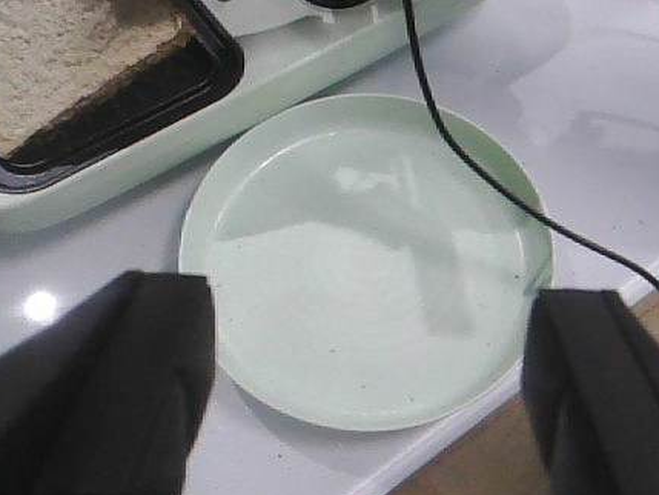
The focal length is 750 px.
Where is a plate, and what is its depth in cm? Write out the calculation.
Pixel: (375, 279)
Endpoints: (231, 146), (480, 395)
Span in pixels = √((480 − 231)² + (395 − 146)²) = 352 px
Actual span ≈ 17.8 cm
Depth = focal length × actual span ÷ span in pixels = 750 × 17.8 ÷ 352 = 37.9 cm
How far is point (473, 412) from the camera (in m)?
0.341
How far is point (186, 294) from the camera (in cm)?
10.5
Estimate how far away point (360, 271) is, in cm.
38.0
